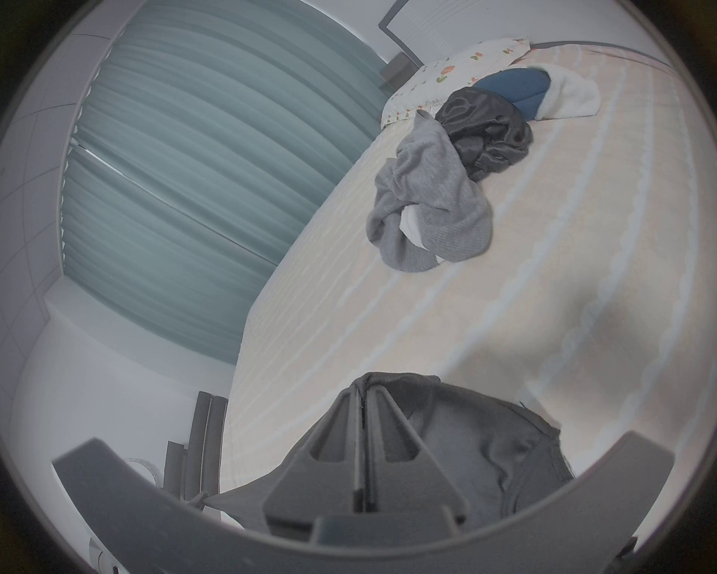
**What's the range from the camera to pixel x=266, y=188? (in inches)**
46.4

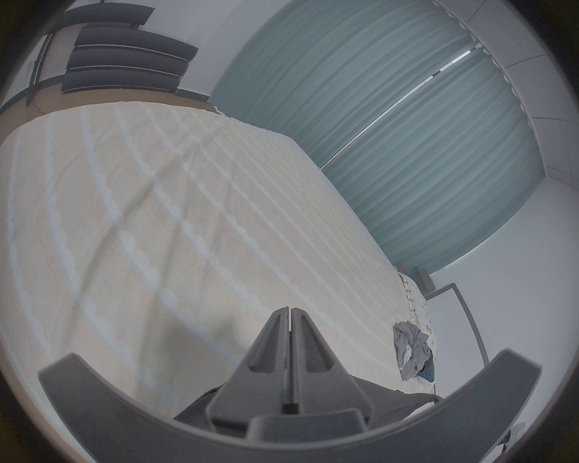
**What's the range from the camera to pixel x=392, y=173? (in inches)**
46.9

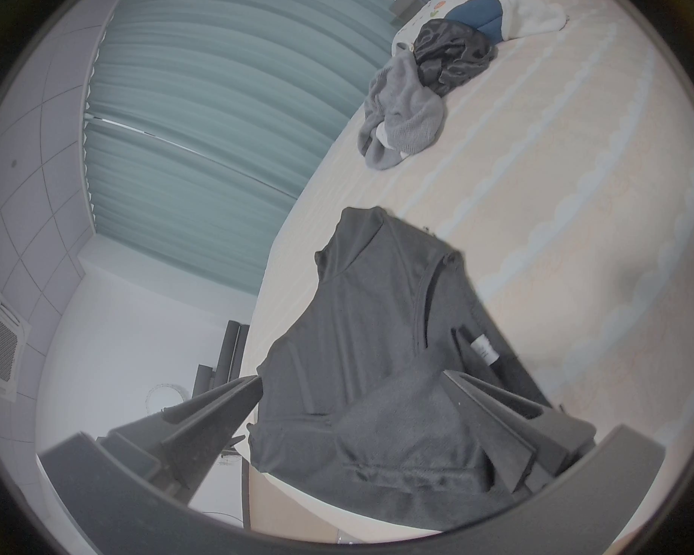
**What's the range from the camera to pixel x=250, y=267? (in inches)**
88.1

